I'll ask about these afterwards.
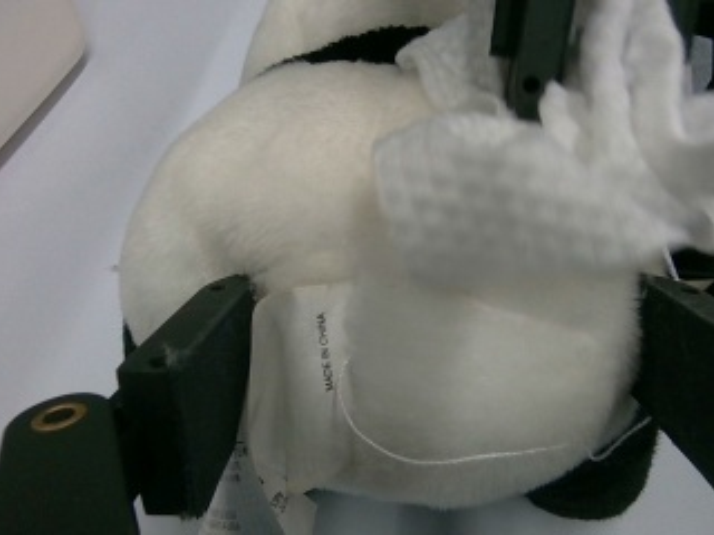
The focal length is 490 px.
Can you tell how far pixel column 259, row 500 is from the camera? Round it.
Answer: 4 inches
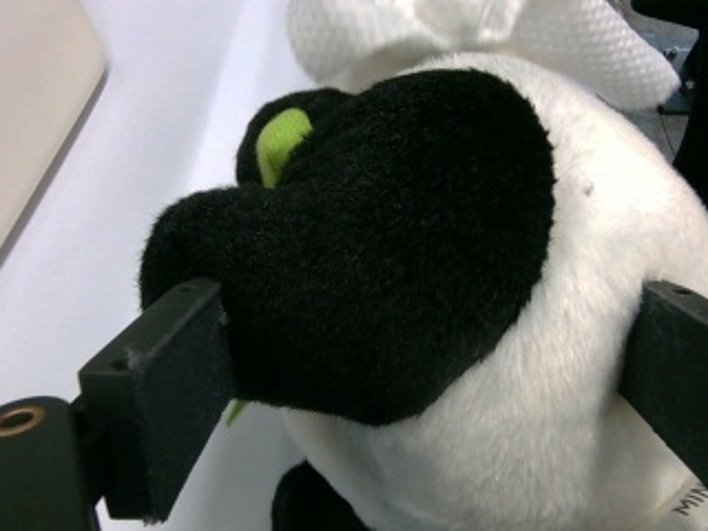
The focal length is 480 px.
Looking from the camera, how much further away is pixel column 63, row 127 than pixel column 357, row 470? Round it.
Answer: 8 inches
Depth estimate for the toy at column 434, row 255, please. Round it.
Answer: 3 inches
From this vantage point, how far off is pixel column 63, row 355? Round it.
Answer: 10 inches
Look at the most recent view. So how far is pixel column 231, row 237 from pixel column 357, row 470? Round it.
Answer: 2 inches
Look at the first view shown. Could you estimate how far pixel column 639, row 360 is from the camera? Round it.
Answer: 3 inches
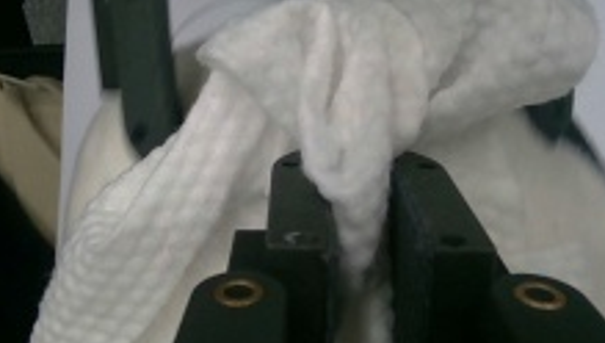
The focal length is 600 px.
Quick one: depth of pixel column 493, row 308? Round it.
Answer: 3 inches
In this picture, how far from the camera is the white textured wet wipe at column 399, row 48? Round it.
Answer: 4 inches
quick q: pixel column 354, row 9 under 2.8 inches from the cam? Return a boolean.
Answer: false
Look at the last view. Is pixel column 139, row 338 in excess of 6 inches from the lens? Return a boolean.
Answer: false
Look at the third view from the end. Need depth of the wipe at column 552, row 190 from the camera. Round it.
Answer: 3 inches
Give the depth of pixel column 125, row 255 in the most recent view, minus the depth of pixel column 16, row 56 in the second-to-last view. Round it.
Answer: -7 inches
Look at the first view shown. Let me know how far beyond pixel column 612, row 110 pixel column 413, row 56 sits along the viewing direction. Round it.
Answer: 1 inch
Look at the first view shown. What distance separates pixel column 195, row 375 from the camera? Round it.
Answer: 3 inches
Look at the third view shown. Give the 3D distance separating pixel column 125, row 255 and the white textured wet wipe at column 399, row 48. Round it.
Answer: 2 inches
